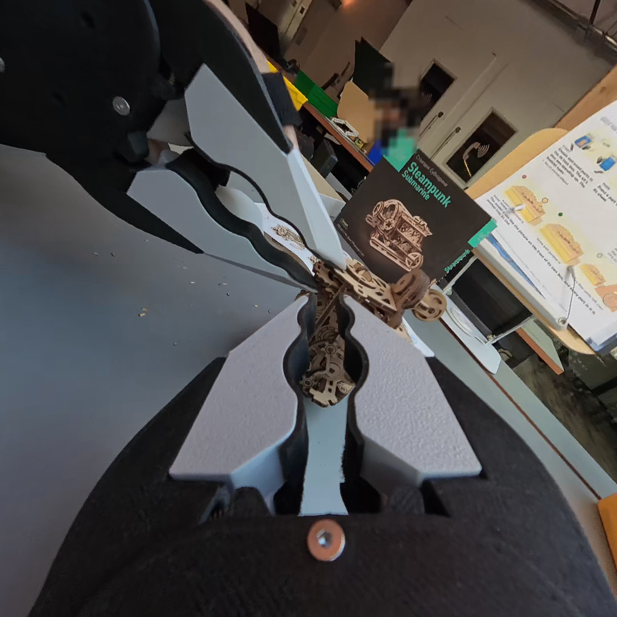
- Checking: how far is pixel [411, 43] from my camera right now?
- 445.7 cm
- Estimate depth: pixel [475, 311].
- 139.2 cm
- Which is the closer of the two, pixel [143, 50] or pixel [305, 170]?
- pixel [143, 50]
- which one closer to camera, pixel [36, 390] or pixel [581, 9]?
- pixel [36, 390]
